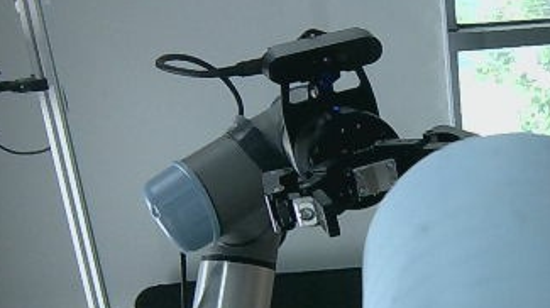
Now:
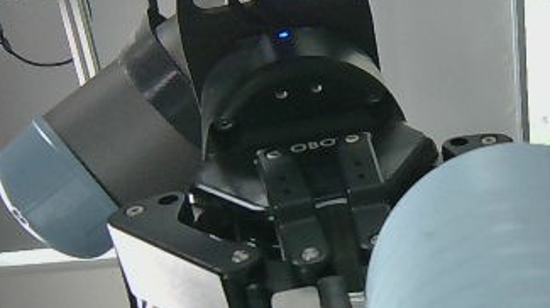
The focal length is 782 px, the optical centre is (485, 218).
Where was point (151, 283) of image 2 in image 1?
moved
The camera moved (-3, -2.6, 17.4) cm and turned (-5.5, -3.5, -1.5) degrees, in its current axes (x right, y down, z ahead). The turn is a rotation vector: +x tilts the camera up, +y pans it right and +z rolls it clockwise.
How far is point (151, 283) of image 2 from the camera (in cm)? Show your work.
Match in image 1: it moved, so can't triangulate
Estimated depth ≈ 22.6 cm
